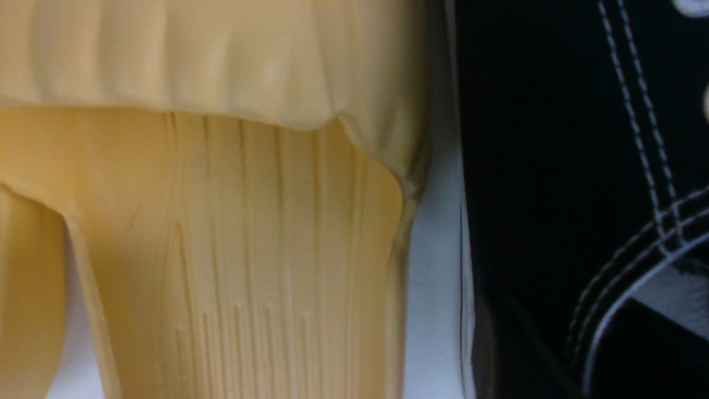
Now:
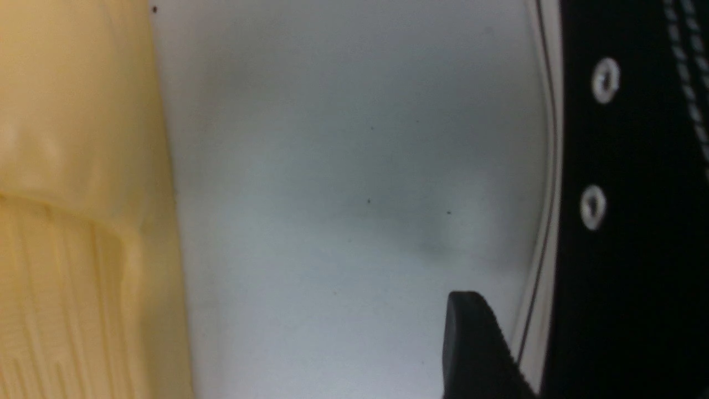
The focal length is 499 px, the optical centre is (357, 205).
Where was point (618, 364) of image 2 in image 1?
on the gripper
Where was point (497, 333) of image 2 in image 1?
on the gripper
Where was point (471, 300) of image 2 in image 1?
on the gripper
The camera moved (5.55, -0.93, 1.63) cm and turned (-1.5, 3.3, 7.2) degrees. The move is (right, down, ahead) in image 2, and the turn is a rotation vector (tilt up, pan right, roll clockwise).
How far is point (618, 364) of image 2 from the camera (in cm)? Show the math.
Same point in image 1: it moves with the camera, so can't triangulate
Estimated depth ≈ 11.0 cm
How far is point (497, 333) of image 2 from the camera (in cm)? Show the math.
Same point in image 1: it moves with the camera, so can't triangulate
Estimated depth ≈ 9.7 cm
